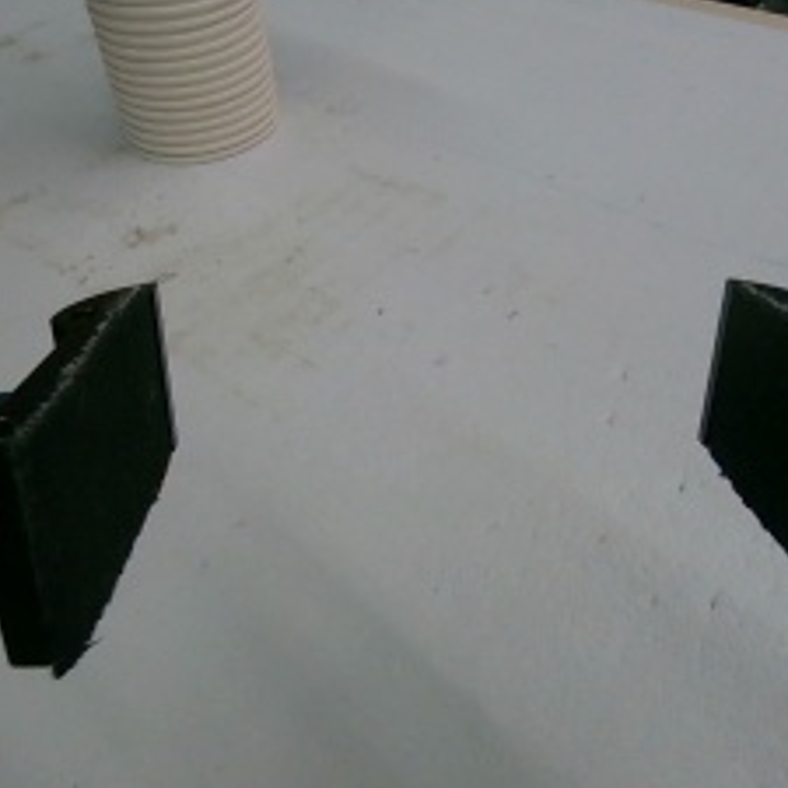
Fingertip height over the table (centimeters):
8.5
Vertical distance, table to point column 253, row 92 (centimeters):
2.2
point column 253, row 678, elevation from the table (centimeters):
0.0
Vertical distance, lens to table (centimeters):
16.9
